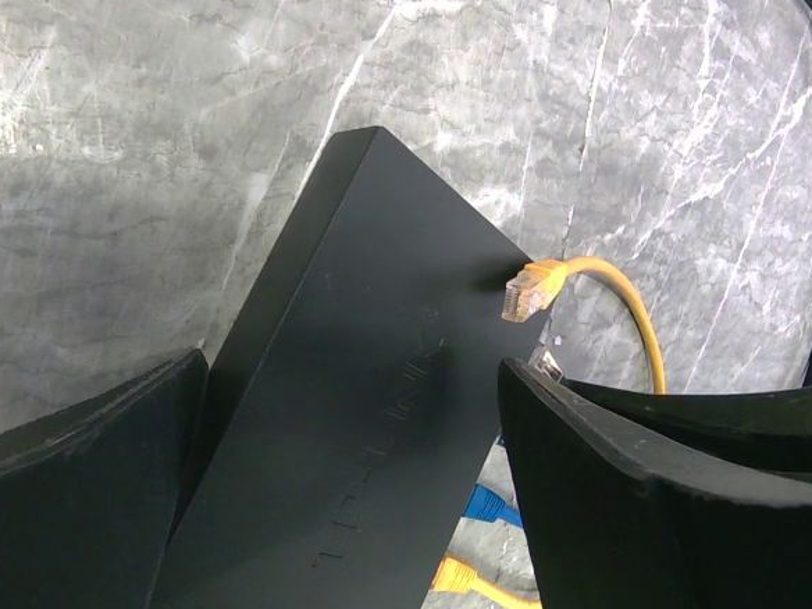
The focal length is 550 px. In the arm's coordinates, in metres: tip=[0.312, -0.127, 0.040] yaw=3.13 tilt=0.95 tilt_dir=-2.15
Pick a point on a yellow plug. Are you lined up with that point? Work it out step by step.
Yellow plug: at (531, 292)
Going straight down, the gripper lands at: (344, 367)
Error right in the image: about 0.050 m
Error up in the image: about 0.021 m
Image right, in the arm's axes = (cos(yaw), sin(yaw)) = (cos(3.13), sin(3.13)) = (-1.000, 0.012)
Image up, in the arm's axes = (-sin(yaw), cos(yaw)) = (-0.012, -1.000)
Move = error right * image right + error up * image up = 0.050 * (-1.000, 0.012) + 0.021 * (-0.012, -1.000) = (-0.050, -0.020) m
Target = tip + move = (0.312, -0.127) + (-0.050, -0.020) = (0.262, -0.147) m
Length of the move = sqrt((-0.050)^2 + (-0.020)^2) = 0.054 m
Lined up (within 0.02 m)? 0.054 >= 0.02, so no
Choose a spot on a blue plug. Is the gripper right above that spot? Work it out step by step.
Blue plug: at (485, 505)
Going straight down, the gripper lands at: (344, 367)
Error right in the image: about 0.073 m
Error up in the image: about -0.068 m
Image right, in the arm's axes = (cos(yaw), sin(yaw)) = (cos(3.13), sin(3.13)) = (-1.000, 0.012)
Image up, in the arm's axes = (-sin(yaw), cos(yaw)) = (-0.012, -1.000)
Move = error right * image right + error up * image up = 0.073 * (-1.000, 0.012) + (-0.068) * (-0.012, -1.000) = (-0.072, 0.069) m
Target = tip + move = (0.312, -0.127) + (-0.072, 0.069) = (0.240, -0.058) m
Length of the move = sqrt((-0.072)^2 + 0.069^2) = 0.100 m
Lined up (within 0.02 m)? 0.100 >= 0.02, so no
